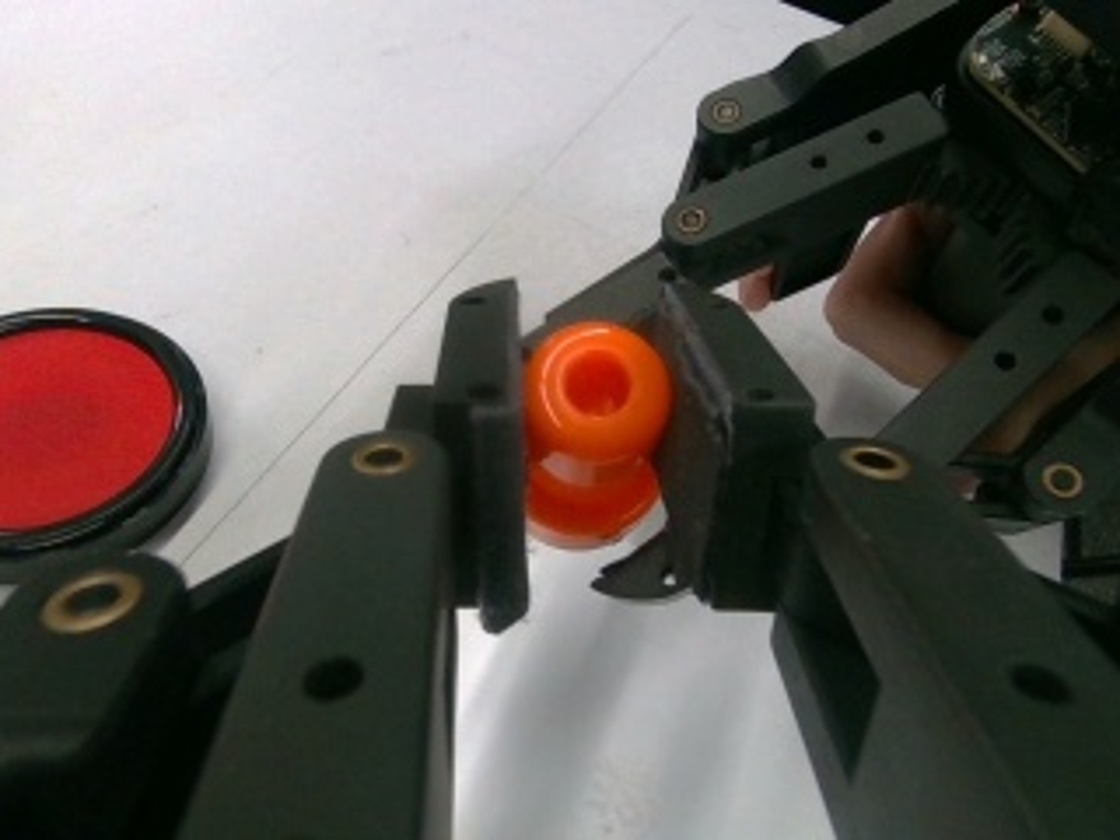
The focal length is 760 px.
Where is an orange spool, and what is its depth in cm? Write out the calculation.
Pixel: (600, 397)
Edge pixels: (598, 323), (598, 544)
Size in the image = 544 - 323 = 221 px
Real size ≈ 3.1 cm
Distance from the camera = focal length · real size / size in the image = 760 · 3.1 / 221 = 10.7 cm
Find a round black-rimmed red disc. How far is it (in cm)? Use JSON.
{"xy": [33, 446], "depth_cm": 16.5}
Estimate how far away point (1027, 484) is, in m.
0.11
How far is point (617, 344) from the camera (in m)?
0.10
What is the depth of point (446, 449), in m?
0.09
